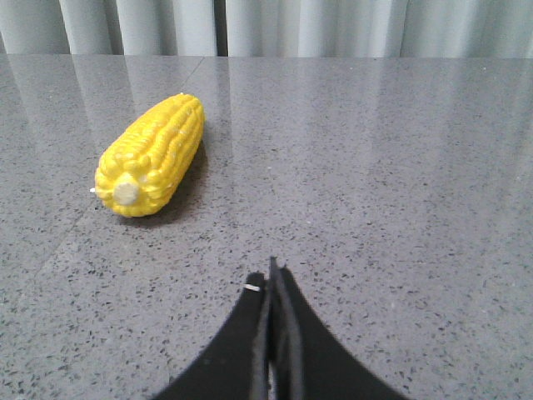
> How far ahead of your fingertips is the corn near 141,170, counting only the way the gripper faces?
0.130 metres along the approach axis.
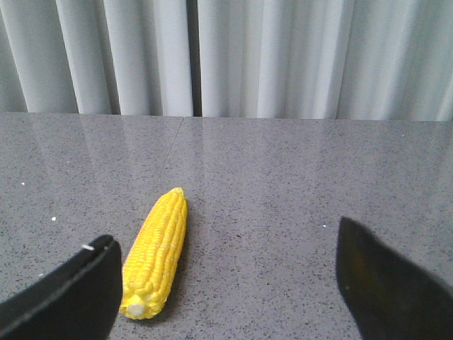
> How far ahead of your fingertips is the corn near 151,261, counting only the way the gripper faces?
0.162 metres along the approach axis.
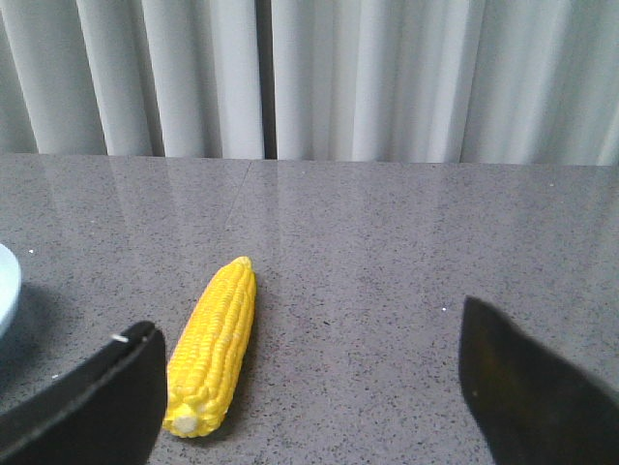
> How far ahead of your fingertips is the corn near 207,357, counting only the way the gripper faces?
0.161 metres along the approach axis.
